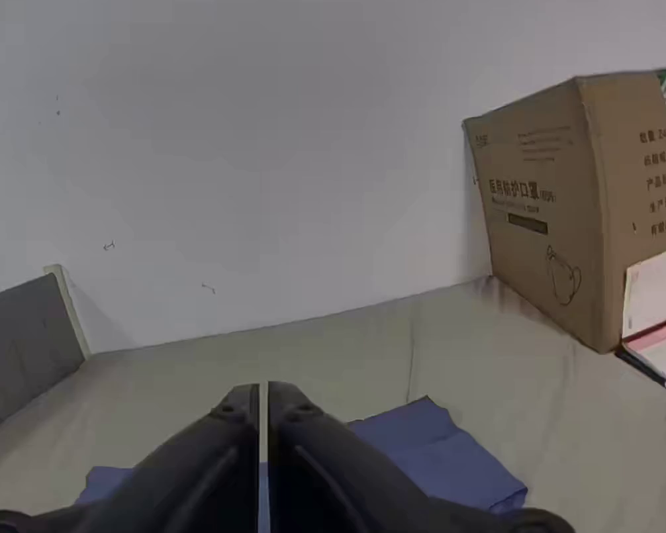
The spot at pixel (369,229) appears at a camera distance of 115.8 cm.
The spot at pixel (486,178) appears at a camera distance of 104.4 cm.
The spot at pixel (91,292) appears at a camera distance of 120.0 cm.
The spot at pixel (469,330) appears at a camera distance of 86.3 cm.
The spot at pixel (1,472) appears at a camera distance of 50.7 cm.
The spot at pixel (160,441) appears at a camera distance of 64.2 cm.
